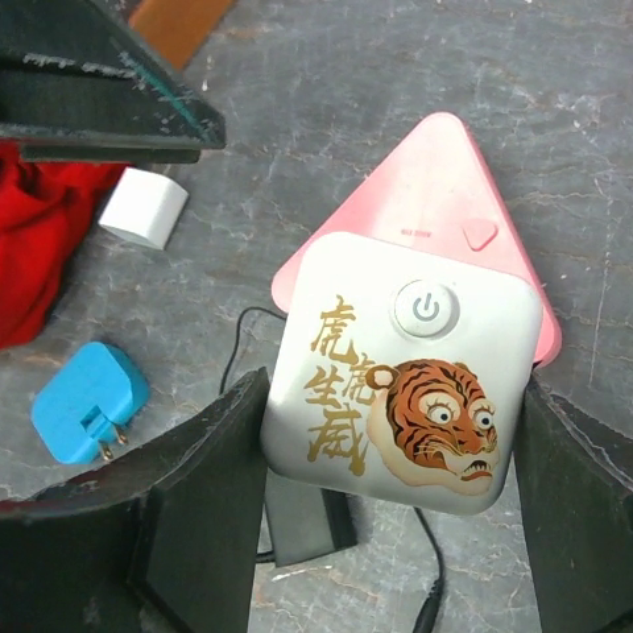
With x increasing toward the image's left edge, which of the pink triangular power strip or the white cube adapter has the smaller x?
The pink triangular power strip
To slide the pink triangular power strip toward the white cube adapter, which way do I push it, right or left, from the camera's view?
Left
